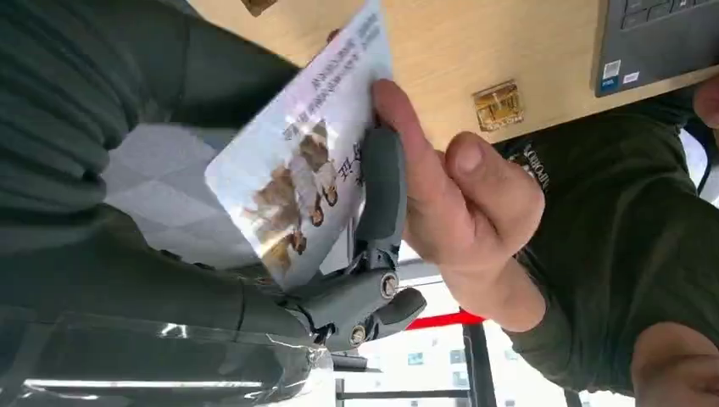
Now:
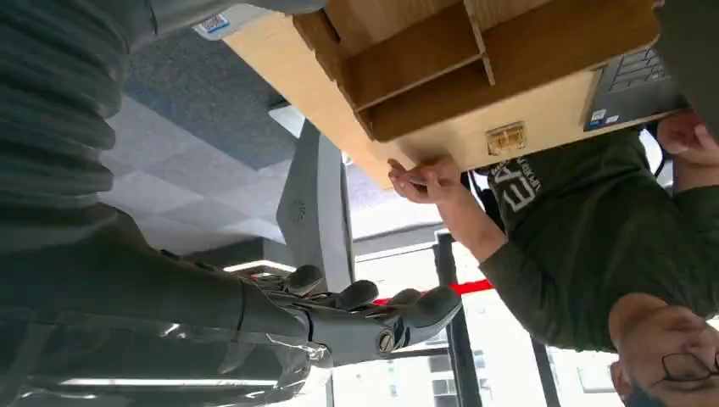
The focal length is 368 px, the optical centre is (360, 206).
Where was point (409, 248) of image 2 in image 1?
[429, 278]
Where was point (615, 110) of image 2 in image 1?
[634, 63]
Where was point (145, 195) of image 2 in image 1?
[161, 207]
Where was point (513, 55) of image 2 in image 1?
out of view
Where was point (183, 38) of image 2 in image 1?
hidden
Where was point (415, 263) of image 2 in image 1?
[436, 294]
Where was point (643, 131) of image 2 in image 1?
[682, 128]
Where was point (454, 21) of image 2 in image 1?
out of view
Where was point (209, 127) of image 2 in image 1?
[221, 137]
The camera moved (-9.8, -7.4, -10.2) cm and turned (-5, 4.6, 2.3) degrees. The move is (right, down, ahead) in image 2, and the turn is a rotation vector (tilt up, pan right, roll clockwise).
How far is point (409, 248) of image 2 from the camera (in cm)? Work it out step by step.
Match in image 1: (429, 278)
Lens distortion: small
Without the rotation = (429, 278) rotated by (5, -4.6, -2.3) degrees = (400, 242)
Parallax in x = 400 − 409 = -9 px, too small to triangulate
Depth by eye ≈ 392.2 cm
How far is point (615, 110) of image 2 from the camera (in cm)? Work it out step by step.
Match in image 1: (634, 63)
Lens distortion: small
Without the rotation = (634, 63) rotated by (5, -4.6, -2.3) degrees = (594, 23)
Parallax in y = 23 − 110 = -87 px
Pixels from centre = 23 − 206 = -183 px
Depth = (focal length × move down − pixels from centre × move ahead) / parallax = (368 × (-7.4) − (-183) × (-10.2)) / (-87) = (-2723.2 − 1866.6) / (-87) = -4589.8 / (-87) = 52.8 cm
